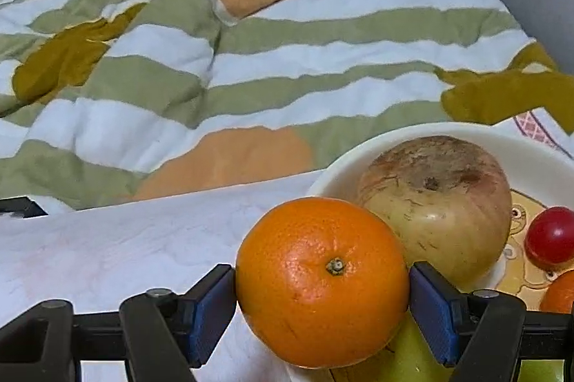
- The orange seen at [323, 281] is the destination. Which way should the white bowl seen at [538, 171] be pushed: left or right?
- left
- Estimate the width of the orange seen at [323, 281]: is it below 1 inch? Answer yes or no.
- no
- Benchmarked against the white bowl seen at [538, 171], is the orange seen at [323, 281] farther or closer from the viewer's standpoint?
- closer
